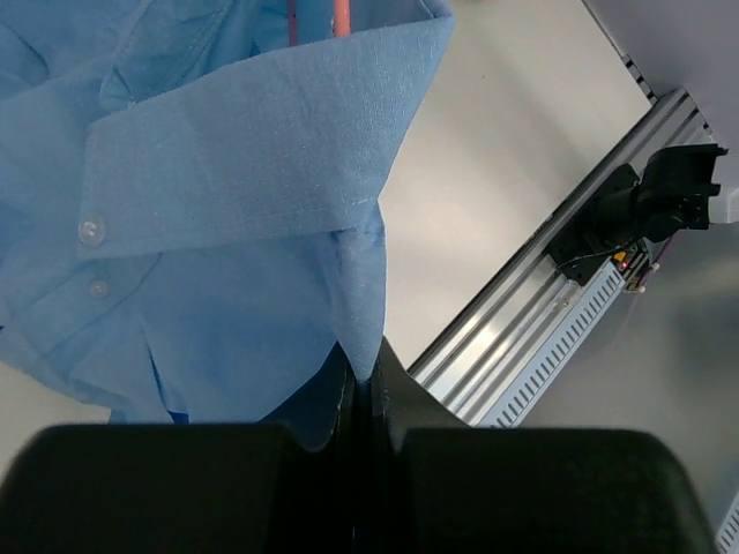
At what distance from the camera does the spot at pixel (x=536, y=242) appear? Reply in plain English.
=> Around 21.7 inches.
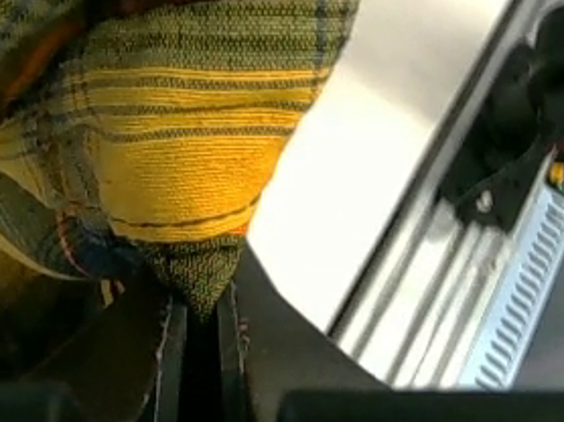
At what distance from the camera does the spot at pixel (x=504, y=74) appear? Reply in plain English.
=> Around 28.6 inches.
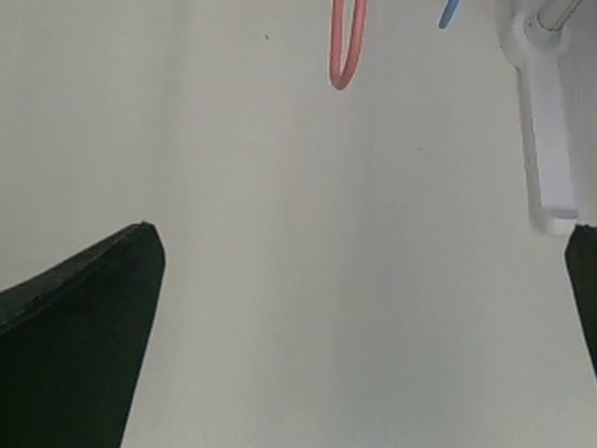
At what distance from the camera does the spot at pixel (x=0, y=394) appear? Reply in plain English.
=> Around 3.7 inches.
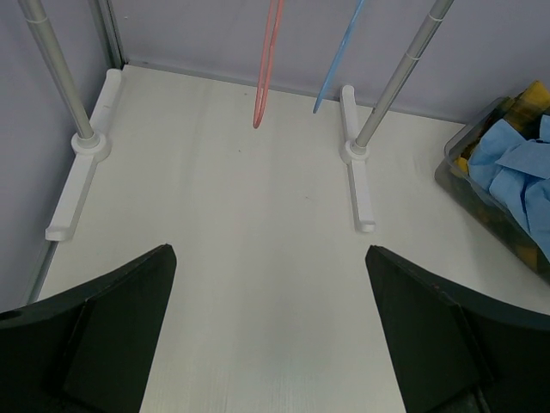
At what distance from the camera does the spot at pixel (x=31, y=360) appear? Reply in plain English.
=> Around 2.4 inches.
